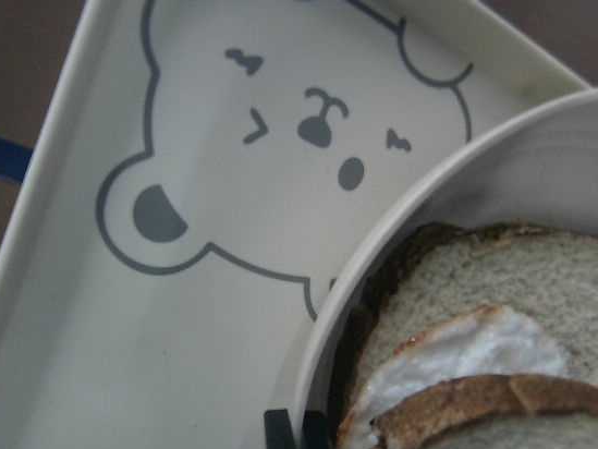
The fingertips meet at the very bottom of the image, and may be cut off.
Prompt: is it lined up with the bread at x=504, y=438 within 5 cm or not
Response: No.

